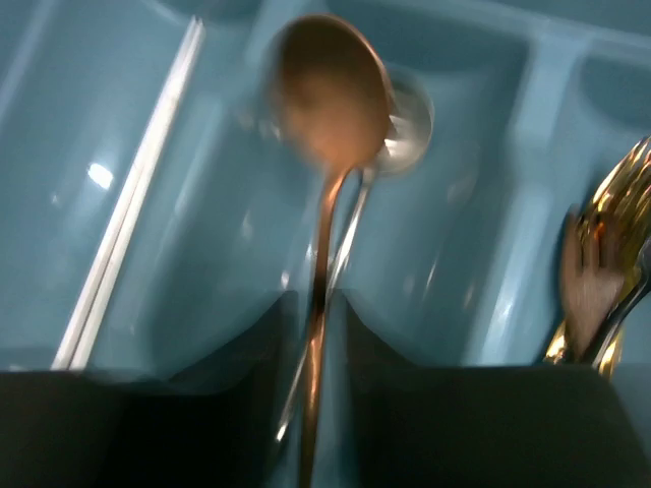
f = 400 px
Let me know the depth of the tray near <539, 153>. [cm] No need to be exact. Around 15 cm.
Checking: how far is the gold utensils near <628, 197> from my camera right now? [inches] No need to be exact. I'd say 7 in.
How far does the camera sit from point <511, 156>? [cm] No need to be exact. 15 cm, roughly.
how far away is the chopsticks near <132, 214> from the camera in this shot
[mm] Roughly 220 mm.
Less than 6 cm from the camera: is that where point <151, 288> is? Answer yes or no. no
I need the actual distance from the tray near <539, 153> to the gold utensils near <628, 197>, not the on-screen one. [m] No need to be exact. Straight line: 0.07 m.
